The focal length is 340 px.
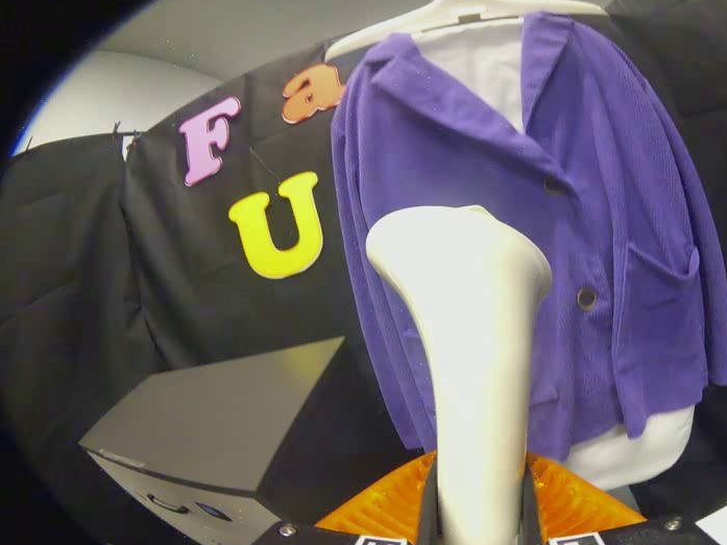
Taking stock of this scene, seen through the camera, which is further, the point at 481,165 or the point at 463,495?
the point at 481,165

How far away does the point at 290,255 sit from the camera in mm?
988

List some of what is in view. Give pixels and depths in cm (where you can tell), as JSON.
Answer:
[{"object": "black booth wall", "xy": [111, 263]}, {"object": "white garment steamer", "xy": [470, 357], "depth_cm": 11.0}, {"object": "dark box", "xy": [217, 429], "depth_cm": 36.0}, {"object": "white hanger", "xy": [467, 7]}, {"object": "purple jacket", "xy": [591, 231], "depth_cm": 26.6}]

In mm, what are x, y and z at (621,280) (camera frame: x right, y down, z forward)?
(235, 3, 252)

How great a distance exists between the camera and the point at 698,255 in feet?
0.73

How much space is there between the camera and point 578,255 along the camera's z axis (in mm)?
275

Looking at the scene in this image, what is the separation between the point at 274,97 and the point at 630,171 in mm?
1069

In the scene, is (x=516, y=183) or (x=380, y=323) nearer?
(x=516, y=183)

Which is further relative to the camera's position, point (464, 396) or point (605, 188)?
point (605, 188)

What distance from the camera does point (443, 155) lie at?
308 millimetres

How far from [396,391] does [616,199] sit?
349 mm

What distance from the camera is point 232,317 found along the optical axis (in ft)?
3.40

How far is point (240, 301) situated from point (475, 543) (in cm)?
104.3

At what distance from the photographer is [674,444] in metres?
0.24

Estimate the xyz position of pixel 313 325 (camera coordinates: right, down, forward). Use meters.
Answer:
(-0.151, 0.171, 0.986)

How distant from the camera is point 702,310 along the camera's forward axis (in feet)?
0.76

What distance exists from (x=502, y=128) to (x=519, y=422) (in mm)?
290

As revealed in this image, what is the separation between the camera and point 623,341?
0.847 feet
